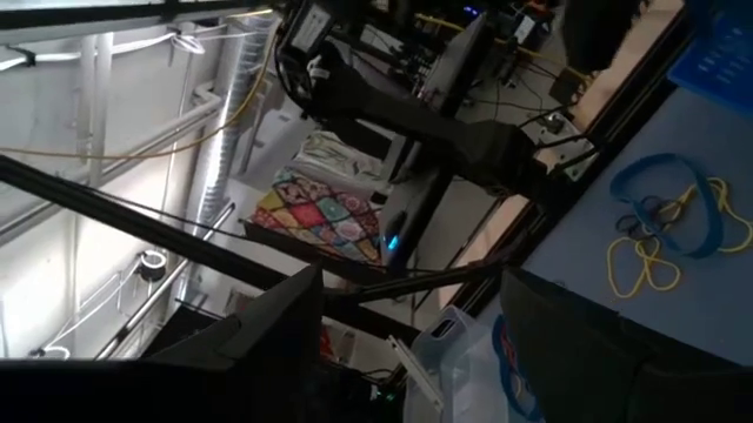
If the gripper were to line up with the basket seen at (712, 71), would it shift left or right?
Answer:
right
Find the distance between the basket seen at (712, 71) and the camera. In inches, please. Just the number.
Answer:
14.0
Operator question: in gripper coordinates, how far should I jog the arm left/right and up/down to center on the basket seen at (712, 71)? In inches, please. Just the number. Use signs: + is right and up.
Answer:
11.9, 2.2
